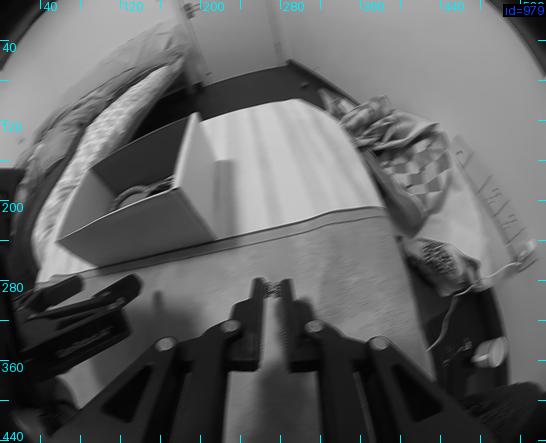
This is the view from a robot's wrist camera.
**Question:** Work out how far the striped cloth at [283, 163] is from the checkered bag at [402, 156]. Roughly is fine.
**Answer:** About 50 centimetres

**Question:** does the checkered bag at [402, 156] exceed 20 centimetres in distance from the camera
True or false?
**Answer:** True

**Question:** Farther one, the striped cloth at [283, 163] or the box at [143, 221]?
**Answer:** The striped cloth

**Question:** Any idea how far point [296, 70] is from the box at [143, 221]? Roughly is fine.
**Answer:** About 217 centimetres

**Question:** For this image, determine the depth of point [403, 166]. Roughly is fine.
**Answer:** About 50 centimetres

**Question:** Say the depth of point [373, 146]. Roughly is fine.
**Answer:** About 53 centimetres

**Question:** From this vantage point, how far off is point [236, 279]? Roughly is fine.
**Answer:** About 16 centimetres

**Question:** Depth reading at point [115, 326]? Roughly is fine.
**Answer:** About 8 centimetres

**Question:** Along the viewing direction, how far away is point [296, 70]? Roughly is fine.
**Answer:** About 160 centimetres

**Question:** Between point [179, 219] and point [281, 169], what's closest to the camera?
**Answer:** Point [179, 219]

